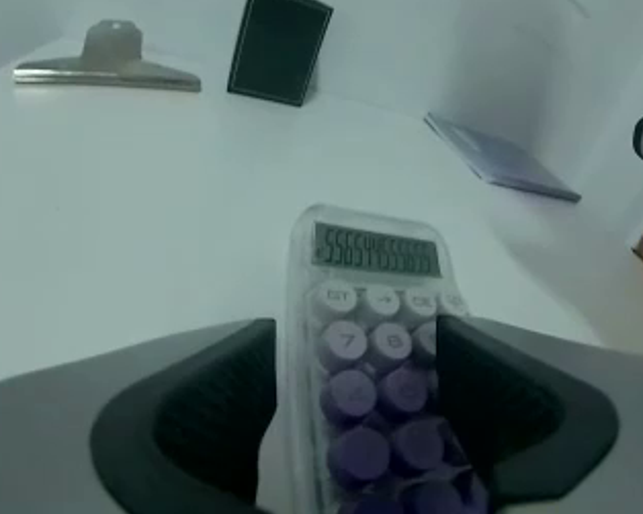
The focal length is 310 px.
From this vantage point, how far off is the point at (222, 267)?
184 millimeters.
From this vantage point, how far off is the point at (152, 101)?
267 millimeters.
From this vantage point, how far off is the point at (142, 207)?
191 millimeters.
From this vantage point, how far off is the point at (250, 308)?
174 millimeters.
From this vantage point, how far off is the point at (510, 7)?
336 millimeters.
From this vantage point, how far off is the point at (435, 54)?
394 millimeters.
